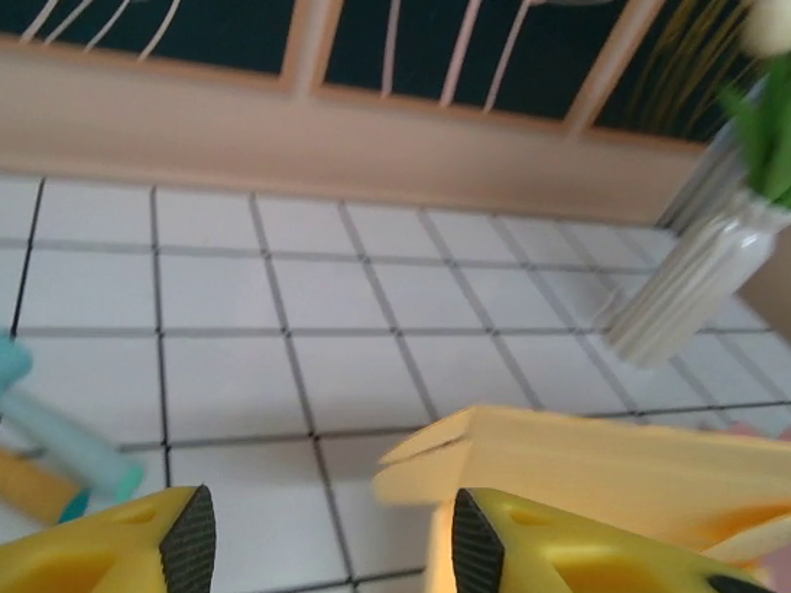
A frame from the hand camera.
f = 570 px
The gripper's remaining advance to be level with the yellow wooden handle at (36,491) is 15.6 cm.
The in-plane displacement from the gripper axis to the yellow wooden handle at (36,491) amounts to 15.5 cm left and 14.9 cm down.
